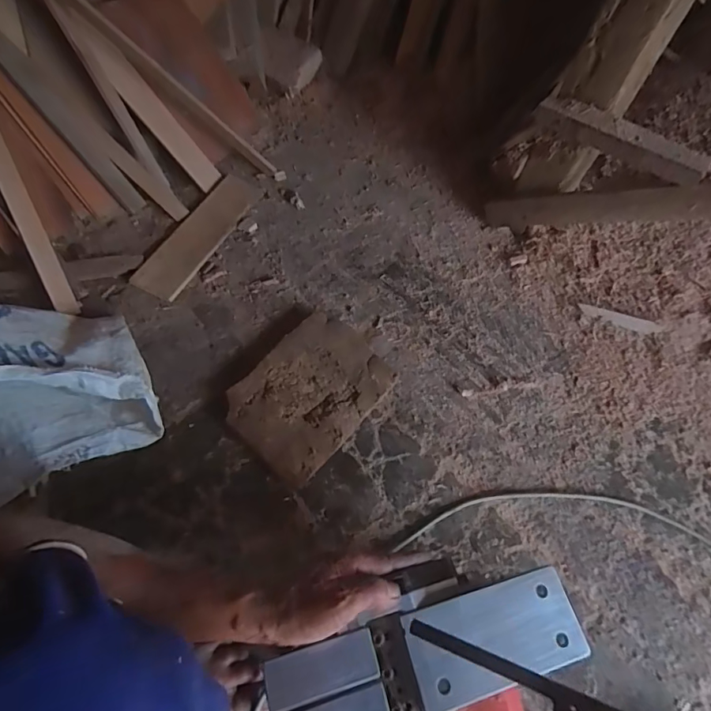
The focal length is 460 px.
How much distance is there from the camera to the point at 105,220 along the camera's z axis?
2.630 feet

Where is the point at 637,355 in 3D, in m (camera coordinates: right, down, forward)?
(0.471, -0.001, 0.768)

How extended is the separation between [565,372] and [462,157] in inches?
19.94

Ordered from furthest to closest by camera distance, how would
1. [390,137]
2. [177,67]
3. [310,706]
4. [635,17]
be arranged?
[390,137] → [177,67] → [635,17] → [310,706]

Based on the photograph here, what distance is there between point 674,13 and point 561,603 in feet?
2.321

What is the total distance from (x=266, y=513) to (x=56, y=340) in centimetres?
34.1

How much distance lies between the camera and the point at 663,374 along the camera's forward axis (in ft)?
2.463

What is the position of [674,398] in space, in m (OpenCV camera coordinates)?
(0.507, 0.068, 0.731)

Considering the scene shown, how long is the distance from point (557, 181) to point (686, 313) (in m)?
0.321

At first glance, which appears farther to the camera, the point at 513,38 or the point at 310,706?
the point at 513,38

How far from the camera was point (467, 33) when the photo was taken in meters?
1.051

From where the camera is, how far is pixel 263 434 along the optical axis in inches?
23.98

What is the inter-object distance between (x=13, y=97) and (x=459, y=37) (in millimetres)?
906

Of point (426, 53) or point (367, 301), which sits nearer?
point (367, 301)

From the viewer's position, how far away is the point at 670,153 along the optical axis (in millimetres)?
624

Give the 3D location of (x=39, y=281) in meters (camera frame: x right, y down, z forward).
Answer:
(-0.482, -0.113, 0.701)

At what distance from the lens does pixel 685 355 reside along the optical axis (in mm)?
768

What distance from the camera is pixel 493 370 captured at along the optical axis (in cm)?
73.1

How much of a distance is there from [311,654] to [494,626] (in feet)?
0.526

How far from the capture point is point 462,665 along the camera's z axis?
38.5 cm

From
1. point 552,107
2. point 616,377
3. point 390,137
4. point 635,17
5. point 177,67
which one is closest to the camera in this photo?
point 635,17

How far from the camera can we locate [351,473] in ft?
2.033

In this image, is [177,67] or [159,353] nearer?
[159,353]
